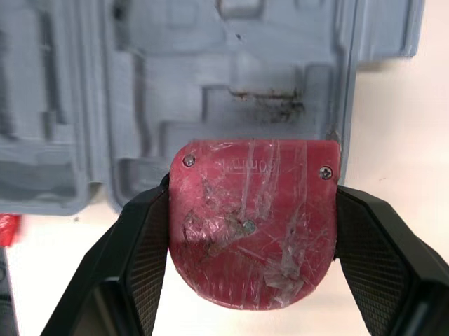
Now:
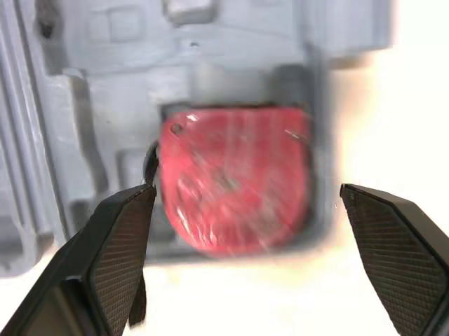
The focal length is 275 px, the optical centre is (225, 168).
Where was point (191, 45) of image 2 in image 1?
[236, 36]
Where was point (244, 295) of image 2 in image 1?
hidden
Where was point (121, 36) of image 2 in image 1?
[178, 23]
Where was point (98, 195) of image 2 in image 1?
[142, 155]
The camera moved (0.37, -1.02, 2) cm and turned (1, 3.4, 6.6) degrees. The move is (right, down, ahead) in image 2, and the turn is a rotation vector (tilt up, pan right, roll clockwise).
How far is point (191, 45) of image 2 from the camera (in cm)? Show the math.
In image 1: (236, 36)
Lens distortion: small
With the camera's turn undone = (236, 36) rotated by (-1, -3.4, -6.6) degrees = (205, 42)
Parallax in x = 205 − 191 = 14 px
Pixels from centre = 205 − 225 = -20 px
Depth = (focal length × move right − pixels from centre × move ahead) / parallax = (275 × 0.37 − (-20) × 2) / 14 = (101.75 − (-40)) / 14 = 141.75 / 14 = 10.1 cm
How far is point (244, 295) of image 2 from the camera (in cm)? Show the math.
In image 1: hidden, so can't triangulate
Depth by eye ≈ 12.4 cm
